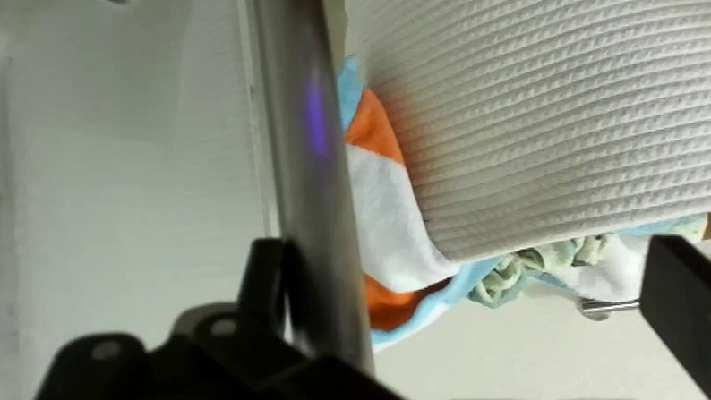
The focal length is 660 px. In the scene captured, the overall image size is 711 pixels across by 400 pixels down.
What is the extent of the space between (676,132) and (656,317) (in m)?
0.303

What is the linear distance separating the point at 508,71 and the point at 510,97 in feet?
0.060

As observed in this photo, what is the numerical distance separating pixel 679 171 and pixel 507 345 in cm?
65.8

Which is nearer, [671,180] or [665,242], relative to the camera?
[665,242]

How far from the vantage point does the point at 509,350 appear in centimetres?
102.4

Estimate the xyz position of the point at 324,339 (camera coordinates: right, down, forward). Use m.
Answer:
(-0.007, 0.031, 0.145)

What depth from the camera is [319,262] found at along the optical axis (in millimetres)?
147

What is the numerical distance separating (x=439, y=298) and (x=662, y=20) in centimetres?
25.3

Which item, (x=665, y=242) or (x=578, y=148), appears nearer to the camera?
(x=665, y=242)

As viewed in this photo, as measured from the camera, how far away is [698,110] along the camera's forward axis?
42.2cm

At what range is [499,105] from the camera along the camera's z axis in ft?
1.448

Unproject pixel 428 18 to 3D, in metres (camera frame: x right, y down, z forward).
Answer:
(0.052, -0.130, 0.469)

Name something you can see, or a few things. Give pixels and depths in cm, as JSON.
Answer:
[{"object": "handle", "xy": [304, 109], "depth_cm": 15.2}]

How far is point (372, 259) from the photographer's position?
495 millimetres

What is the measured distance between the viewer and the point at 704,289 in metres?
0.135

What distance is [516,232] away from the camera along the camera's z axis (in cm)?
44.0

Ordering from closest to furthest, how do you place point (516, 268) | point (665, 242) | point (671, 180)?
point (665, 242), point (671, 180), point (516, 268)

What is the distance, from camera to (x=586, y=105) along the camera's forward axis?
1.392ft
